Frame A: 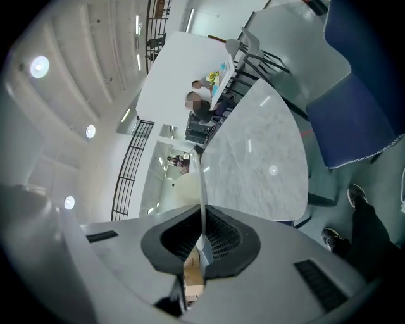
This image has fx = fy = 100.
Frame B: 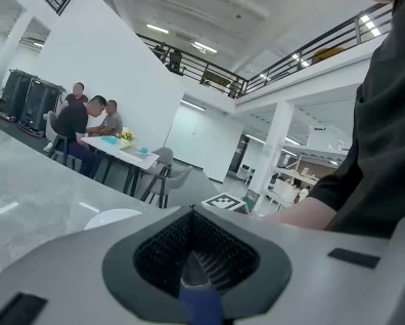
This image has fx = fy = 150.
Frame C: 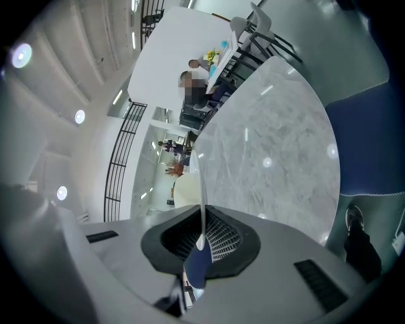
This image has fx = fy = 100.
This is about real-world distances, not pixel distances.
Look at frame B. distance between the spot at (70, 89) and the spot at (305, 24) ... 6.29 meters
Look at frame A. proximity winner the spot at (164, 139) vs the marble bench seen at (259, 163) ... The marble bench seen at (259, 163)
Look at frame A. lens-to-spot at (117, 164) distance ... 3.60 meters
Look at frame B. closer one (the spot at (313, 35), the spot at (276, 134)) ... The spot at (276, 134)
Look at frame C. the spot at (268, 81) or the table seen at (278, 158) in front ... The table seen at (278, 158)
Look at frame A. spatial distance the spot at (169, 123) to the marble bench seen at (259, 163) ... 4.87 meters
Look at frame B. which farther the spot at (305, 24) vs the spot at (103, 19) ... The spot at (305, 24)
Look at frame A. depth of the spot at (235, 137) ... 0.53 meters
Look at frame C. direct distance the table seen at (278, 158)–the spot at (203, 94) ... 1.58 meters
